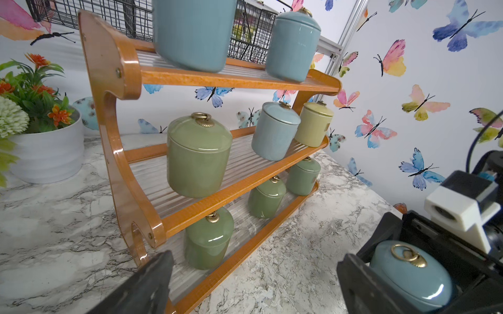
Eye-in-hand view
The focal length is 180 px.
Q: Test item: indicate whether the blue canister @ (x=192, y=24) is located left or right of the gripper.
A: Looks like left.
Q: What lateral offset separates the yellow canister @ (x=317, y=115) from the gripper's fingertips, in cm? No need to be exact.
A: About 15 cm to the right.
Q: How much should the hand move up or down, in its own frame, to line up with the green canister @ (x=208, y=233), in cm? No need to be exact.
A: Move 12 cm down.
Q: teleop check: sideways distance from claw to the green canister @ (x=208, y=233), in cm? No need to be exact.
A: Maybe 7 cm to the left.
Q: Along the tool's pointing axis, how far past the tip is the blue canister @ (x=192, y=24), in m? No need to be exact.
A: About 0.12 m, forward only.
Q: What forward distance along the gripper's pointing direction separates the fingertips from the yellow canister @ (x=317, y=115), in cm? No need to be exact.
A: Estimated 36 cm.
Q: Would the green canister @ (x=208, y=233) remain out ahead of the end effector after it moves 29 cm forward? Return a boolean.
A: False
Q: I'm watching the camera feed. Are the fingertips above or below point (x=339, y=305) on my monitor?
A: In the photo, the fingertips are above point (x=339, y=305).
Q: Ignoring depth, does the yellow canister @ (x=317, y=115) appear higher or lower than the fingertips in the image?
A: The yellow canister @ (x=317, y=115) is higher in the image.
